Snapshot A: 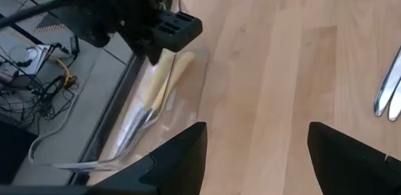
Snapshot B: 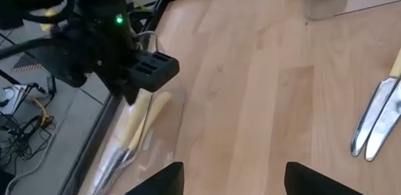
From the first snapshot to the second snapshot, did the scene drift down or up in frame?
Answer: down
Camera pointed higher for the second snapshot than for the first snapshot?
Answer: yes
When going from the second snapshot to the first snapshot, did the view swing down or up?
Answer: down
